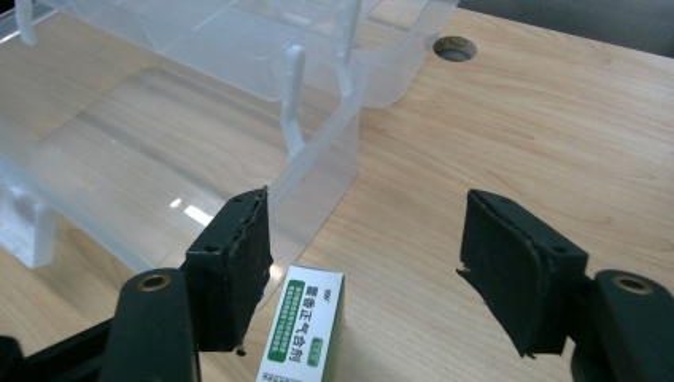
Input: Please tell me the depth of the point at <407, 217> as seen from the camera.
A: 0.135 meters
B: 0.286 meters
Output: B
Input: Does the green-and-white box at pixel <302, 327> appear closer to the camera than the point at <447, 352> in this picture?
A: No
B: Yes
Output: B
Input: How far off is the point at <558, 188> from whoever took this picture?
A: 0.505 meters
B: 0.293 meters
C: 0.170 meters
D: 0.098 meters
Output: B
Input: Which is closer: the point at <450, 331>, the point at <670, 174>?
A: the point at <450, 331>
B: the point at <670, 174>
Output: A
